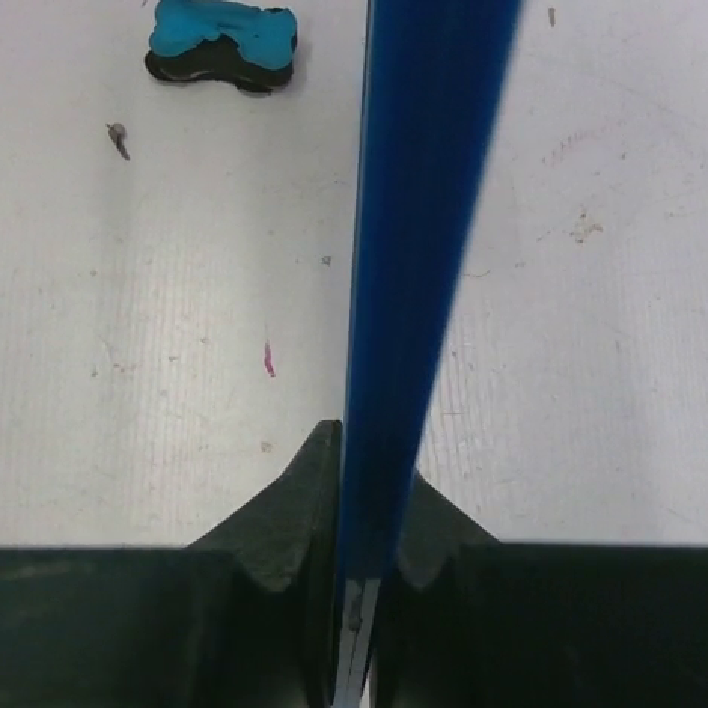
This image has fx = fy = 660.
<question>Depth reading at the blue-and-black eraser? Reply in plain English.</question>
<answer>Approximately 33.0 centimetres.</answer>
<question>The gripper must shift which way to line up with the blue-and-black eraser, left or right? Reply in plain English.</question>
<answer>Hmm, left.</answer>
